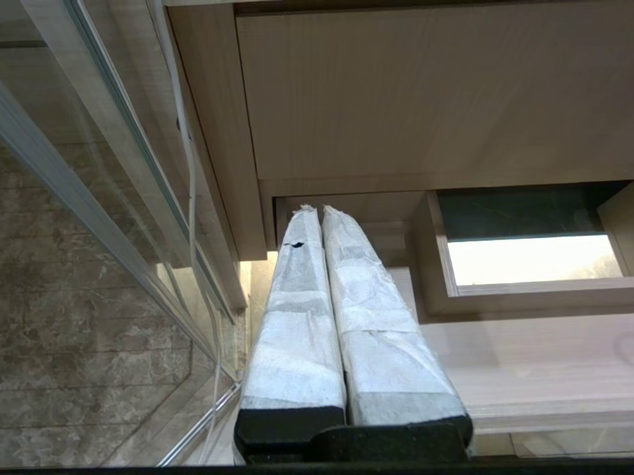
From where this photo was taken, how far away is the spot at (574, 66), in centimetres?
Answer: approximately 47.9 centimeters
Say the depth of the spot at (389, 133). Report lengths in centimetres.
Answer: approximately 54.3 centimeters
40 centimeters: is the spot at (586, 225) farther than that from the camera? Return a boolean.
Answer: true
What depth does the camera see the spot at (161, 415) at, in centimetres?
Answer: approximately 82.8 centimeters
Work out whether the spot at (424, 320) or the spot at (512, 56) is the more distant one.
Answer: the spot at (424, 320)
